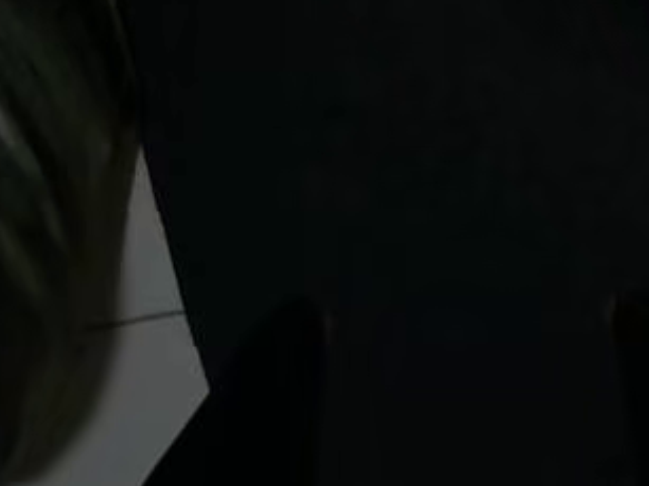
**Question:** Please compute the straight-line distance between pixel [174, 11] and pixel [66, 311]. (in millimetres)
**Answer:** About 241mm

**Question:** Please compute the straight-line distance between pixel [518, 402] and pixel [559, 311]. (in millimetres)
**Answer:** About 85mm

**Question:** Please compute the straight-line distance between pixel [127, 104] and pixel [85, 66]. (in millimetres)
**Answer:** About 56mm

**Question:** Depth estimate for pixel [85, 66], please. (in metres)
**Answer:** About 0.627m

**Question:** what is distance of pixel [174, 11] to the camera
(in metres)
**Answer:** About 0.672m

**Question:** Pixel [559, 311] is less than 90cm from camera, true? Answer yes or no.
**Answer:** Yes

